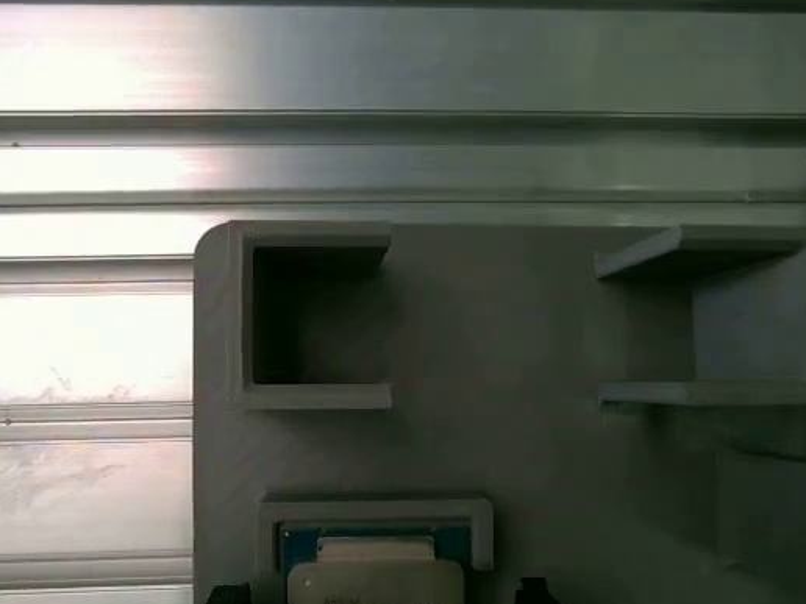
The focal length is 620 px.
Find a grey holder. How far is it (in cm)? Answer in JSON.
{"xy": [759, 330], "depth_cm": 14.3}
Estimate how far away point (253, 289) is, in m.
0.127
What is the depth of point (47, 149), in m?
0.169
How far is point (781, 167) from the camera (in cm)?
17.9
